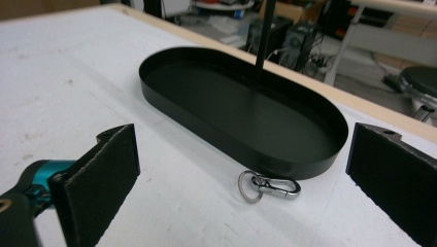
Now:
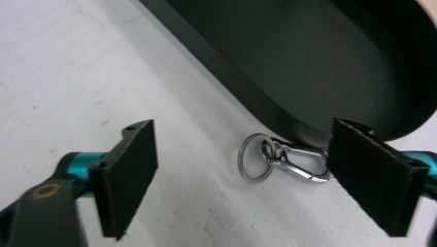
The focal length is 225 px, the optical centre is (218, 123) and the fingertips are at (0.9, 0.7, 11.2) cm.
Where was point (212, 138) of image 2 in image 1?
[220, 181]
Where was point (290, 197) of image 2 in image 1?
[278, 210]
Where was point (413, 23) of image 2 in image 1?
[323, 104]
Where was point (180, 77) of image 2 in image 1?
[193, 149]
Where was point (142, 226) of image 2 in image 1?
[183, 241]
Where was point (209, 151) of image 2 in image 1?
[219, 189]
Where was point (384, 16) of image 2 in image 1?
[308, 104]
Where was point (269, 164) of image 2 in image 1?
[259, 190]
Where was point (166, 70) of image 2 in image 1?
[184, 146]
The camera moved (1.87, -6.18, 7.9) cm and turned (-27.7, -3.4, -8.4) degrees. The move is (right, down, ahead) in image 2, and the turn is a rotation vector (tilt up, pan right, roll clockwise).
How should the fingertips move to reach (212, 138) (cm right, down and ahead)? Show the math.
Match in image 1: (220, 181)
Lens distortion: small
Without the rotation = (220, 181) rotated by (27.7, 3.4, 8.4) degrees = (233, 71)
Disparity in y = 71 - 138 = -67 px
Pixels from centre = 71 - 123 = -52 px
Depth = (focal length * move down - pixels from centre * move ahead) / disparity = (225 * (-6.18) - (-52) * 7.9) / (-67) = (-1390.5 - (-410.8)) / (-67) = -979.7 / (-67) = 14.6 cm
Right of the camera = (x - centre x) * depth / focal length = (212 - 218) * 14.6 / 225 = -0.4 cm
Down from the camera = (y - centre y) * depth / focal length = (138 - 123) * 14.6 / 225 = 1.0 cm
From the fingertips = (right, down, depth) - fingertips = (-0.4, 1.0, 14.6) - (0.9, 0.7, 11.2) = (-1.3, 0.3, 3.4) cm
Is that point where the fingertips would close? no
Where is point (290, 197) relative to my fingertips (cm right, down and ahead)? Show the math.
Match in image 1: (278, 210)
Lens distortion: small
Without the rotation = (278, 210) rotated by (27.7, 3.4, 8.4) degrees = (283, 106)
Disparity in y = 106 - 197 = -91 px
Pixels from centre = 106 - 123 = -17 px
Depth = (focal length * move down - pixels from centre * move ahead) / disparity = (225 * (-6.18) - (-17) * 7.9) / (-91) = (-1390.5 - (-134.3)) / (-91) = -1256.2 / (-91) = 13.8 cm
Right of the camera = (x - centre x) * depth / focal length = (290 - 218) * 13.8 / 225 = 4.4 cm
Down from the camera = (y - centre y) * depth / focal length = (197 - 123) * 13.8 / 225 = 4.5 cm
From the fingertips = (right, down, depth) - fingertips = (4.4, 4.5, 13.8) - (0.9, 0.7, 11.2) = (3.5, 3.8, 2.6) cm
Is that point where the fingertips would close? no
